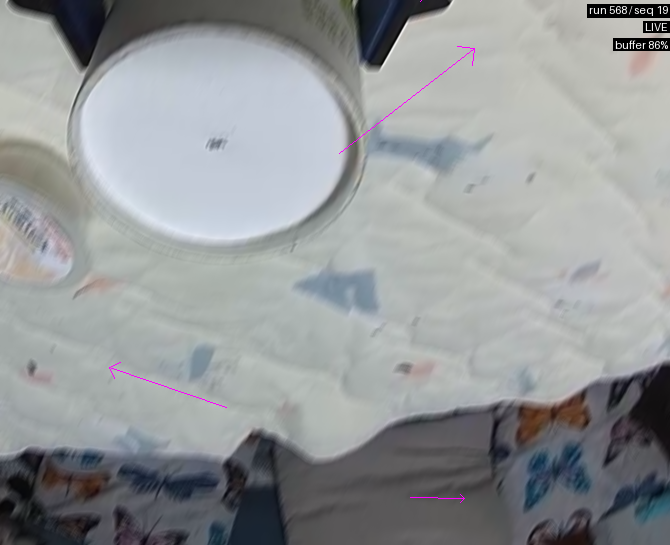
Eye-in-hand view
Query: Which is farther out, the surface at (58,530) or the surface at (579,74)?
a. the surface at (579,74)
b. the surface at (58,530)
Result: b
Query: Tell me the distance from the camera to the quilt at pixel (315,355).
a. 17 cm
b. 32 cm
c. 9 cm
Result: b
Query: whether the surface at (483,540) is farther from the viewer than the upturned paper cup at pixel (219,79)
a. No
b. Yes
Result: b
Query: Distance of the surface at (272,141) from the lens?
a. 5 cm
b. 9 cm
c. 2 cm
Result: b
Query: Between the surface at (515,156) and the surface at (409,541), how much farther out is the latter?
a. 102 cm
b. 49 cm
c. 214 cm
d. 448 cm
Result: a
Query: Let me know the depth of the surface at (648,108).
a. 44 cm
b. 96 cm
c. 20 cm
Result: c
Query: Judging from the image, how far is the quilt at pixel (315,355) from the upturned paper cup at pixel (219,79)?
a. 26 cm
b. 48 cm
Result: a
